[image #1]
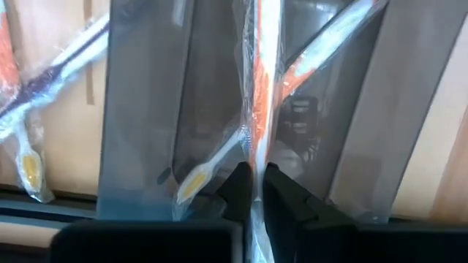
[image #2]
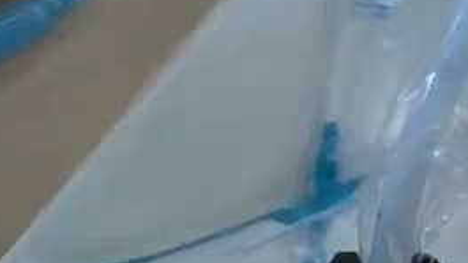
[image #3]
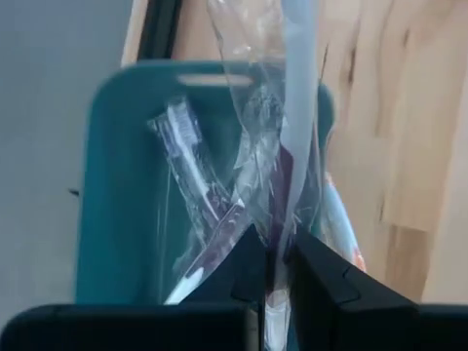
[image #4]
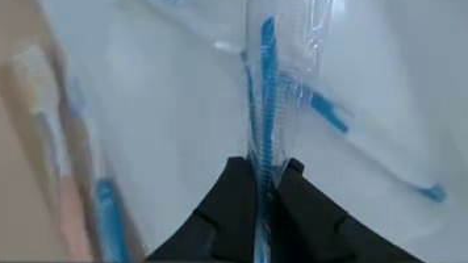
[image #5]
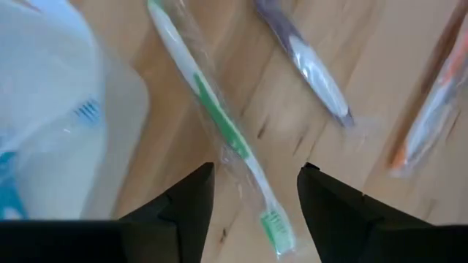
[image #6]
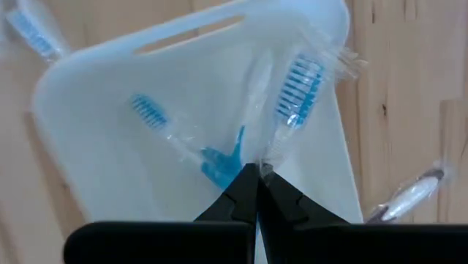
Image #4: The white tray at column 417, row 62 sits 8.0 inches from the camera.
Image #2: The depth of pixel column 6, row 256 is 8.1 inches.
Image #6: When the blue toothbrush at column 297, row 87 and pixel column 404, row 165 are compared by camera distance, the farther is pixel column 404, row 165.
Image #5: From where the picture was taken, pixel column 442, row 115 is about 6.4 inches away.
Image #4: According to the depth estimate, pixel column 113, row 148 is 8.2 inches from the camera.
